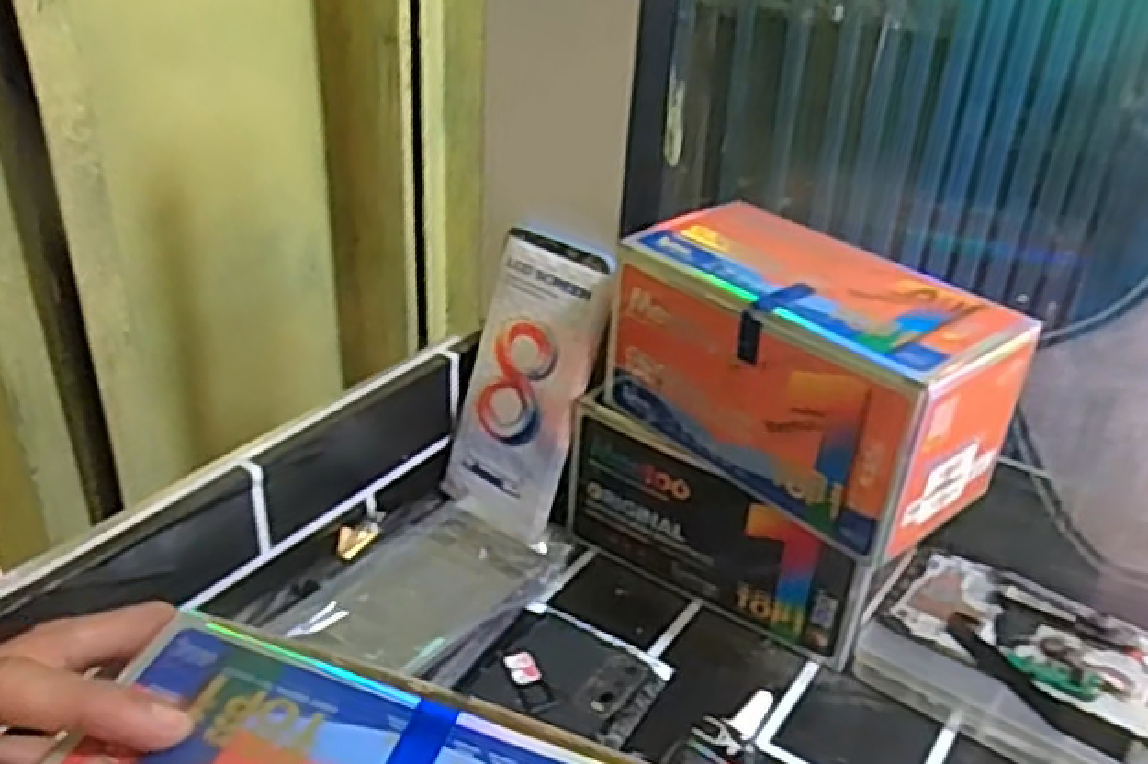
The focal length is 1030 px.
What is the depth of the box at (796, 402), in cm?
50.8
